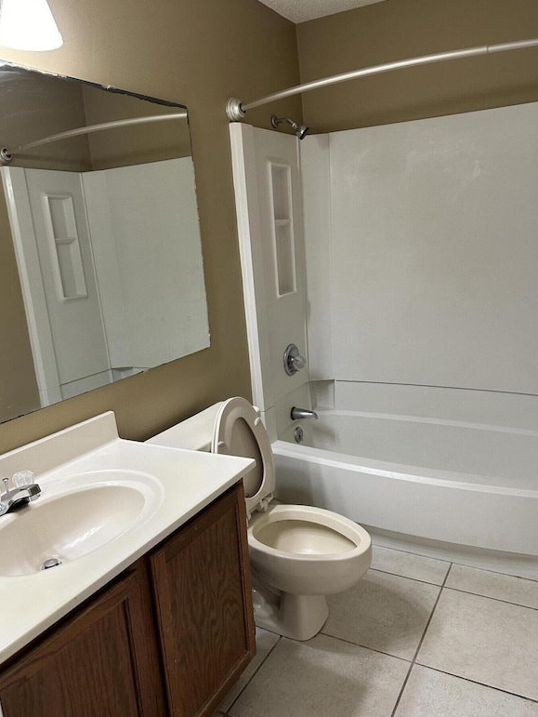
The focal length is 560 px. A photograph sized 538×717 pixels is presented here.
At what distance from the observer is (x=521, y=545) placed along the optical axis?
2197mm

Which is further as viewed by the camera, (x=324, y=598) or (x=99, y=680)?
(x=324, y=598)

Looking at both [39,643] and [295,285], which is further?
[295,285]

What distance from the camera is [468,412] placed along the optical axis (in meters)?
2.94

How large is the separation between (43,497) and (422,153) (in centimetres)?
236

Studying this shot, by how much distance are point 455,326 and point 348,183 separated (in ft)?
3.08

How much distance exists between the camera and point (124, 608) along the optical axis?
47.5 inches

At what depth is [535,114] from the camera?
2.54 meters

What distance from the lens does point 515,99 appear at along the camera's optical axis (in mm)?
2587

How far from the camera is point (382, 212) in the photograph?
2.94 meters

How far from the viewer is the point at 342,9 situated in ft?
9.12

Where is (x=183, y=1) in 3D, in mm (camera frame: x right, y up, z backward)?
(-319, 1329, -2099)

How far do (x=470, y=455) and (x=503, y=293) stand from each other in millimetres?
843

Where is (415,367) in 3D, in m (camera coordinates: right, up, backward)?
(0.79, -0.05, -3.03)

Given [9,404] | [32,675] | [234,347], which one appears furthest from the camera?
[234,347]

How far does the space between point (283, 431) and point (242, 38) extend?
6.02 feet

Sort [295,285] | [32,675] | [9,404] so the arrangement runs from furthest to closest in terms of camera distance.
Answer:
[295,285] → [9,404] → [32,675]

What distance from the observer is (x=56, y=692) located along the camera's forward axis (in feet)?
3.46

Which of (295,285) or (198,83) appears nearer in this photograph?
(198,83)

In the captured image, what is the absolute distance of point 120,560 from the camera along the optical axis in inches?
45.4

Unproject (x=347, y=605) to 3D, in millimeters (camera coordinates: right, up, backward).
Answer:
(311, -975, -2192)

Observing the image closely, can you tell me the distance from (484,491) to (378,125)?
6.13ft

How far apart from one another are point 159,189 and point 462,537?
5.97 feet
